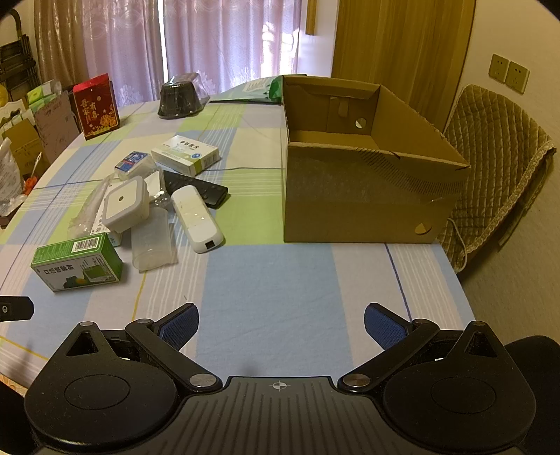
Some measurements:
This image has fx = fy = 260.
How wide is the white dongle, for grasping purposes?
Options: 63 millimetres | 38 millimetres
Answer:
38 millimetres
Which has more distance from the camera: the cardboard box @ (368, 171) or the black remote?
Options: the cardboard box | the black remote
Answer:
the black remote
